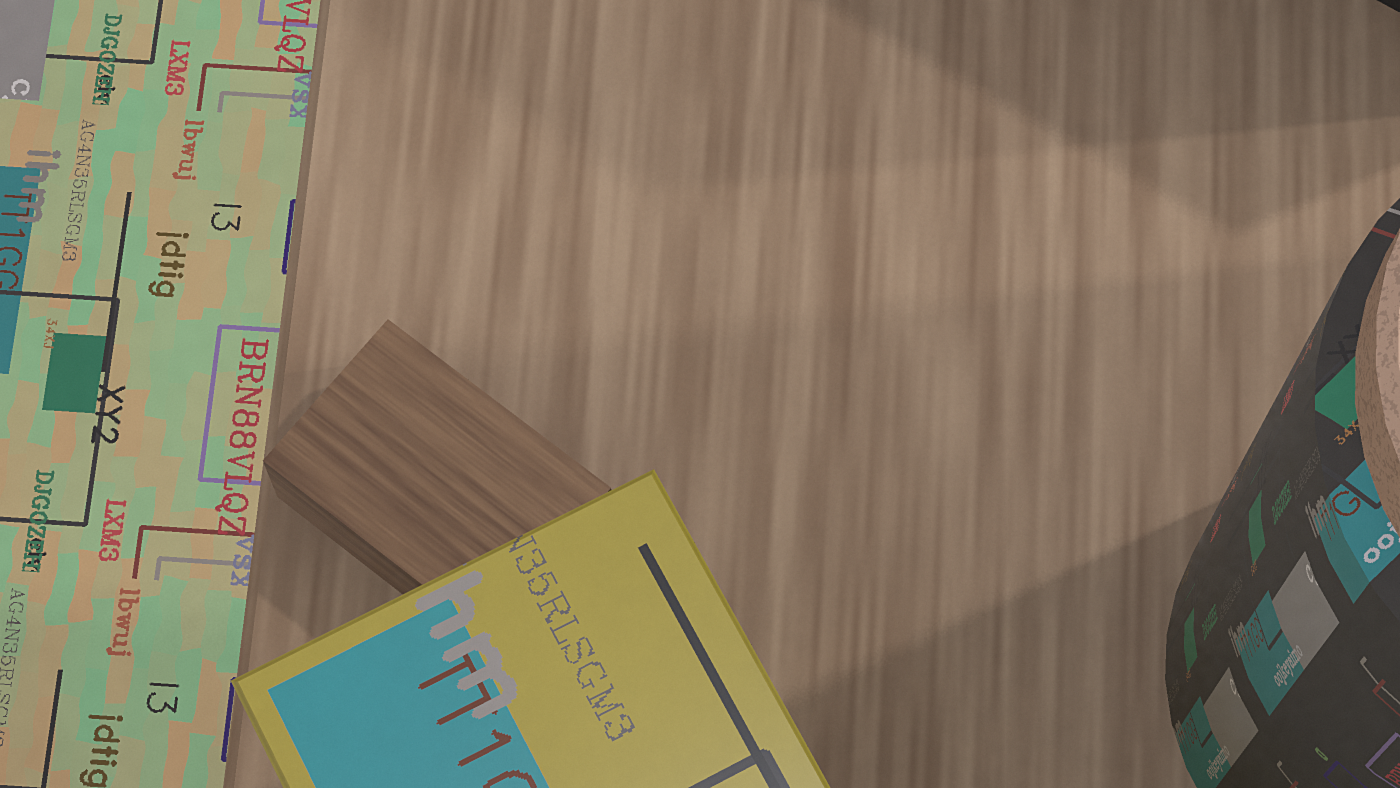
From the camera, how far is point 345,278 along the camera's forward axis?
0.484m

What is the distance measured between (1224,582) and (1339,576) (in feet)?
0.184

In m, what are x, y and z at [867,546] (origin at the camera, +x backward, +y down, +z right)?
(-0.469, 0.024, 0.026)

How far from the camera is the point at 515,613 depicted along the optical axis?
39.0 cm

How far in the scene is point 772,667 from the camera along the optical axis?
1.516 feet

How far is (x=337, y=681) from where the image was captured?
38.7cm

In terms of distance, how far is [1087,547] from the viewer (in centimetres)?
46.9

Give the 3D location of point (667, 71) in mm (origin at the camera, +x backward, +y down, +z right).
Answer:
(-497, -53, -5)

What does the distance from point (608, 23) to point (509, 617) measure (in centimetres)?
14.2

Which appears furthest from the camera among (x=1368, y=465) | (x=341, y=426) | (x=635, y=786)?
(x=341, y=426)

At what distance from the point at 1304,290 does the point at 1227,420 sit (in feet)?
0.085

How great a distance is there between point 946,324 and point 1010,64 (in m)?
0.047

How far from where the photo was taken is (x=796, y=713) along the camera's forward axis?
460 mm

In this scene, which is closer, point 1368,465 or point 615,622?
point 1368,465

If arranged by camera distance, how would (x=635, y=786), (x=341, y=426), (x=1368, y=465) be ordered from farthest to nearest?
1. (x=341, y=426)
2. (x=635, y=786)
3. (x=1368, y=465)

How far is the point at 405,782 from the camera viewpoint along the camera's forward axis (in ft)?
1.256

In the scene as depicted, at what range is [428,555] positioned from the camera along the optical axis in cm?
45.0

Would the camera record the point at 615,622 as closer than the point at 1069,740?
Yes

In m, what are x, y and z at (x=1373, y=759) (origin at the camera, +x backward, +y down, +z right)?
(-0.376, 0.045, 0.084)

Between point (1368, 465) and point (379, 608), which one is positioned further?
point (379, 608)

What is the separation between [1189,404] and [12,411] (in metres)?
0.887

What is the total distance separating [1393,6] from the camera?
499 millimetres

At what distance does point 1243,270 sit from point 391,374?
5.42 inches
